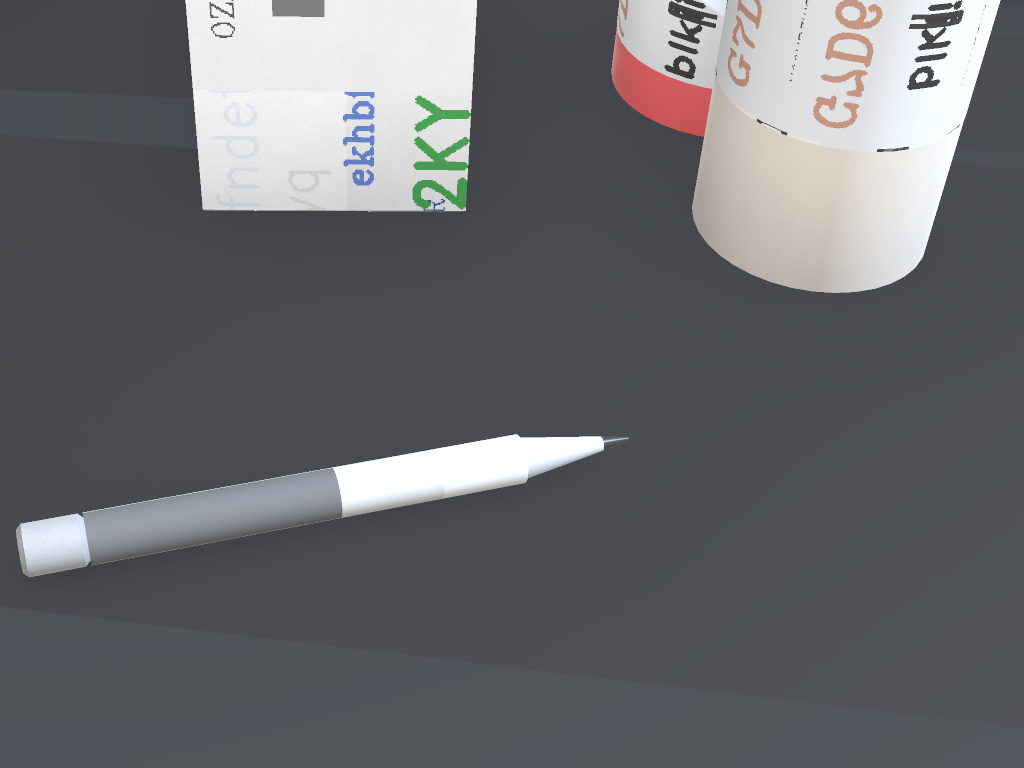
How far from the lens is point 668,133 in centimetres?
41.8

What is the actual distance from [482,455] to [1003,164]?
19.6 cm

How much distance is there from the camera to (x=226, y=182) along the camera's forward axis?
37.0 cm

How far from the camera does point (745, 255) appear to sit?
36.9cm

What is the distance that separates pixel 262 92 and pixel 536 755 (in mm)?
173

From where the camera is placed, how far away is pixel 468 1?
1.129 ft

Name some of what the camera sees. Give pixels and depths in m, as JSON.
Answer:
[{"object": "pen", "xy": [293, 500], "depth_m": 0.291}]

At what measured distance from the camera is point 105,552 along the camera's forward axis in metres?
0.282

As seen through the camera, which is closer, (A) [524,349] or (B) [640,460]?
(B) [640,460]

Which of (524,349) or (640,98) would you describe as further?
(640,98)

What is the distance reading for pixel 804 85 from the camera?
0.335 m

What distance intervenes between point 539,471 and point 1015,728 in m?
0.102

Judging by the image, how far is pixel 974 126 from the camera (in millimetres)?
431

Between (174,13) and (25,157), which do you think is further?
(174,13)

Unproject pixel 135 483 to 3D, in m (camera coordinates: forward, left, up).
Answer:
(0.304, 0.075, -0.020)

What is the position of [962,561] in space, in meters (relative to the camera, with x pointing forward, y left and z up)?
(0.303, -0.090, -0.035)

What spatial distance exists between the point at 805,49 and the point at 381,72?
0.319 feet

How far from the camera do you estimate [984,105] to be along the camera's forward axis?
1.445 ft
